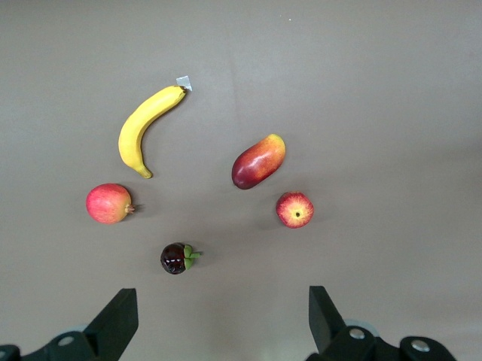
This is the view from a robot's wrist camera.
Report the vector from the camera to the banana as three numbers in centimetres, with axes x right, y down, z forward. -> (-13.5, -15.4, 52.4)
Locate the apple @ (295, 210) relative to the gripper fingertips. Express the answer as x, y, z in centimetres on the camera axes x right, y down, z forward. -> (10.6, -1.4, 37.2)
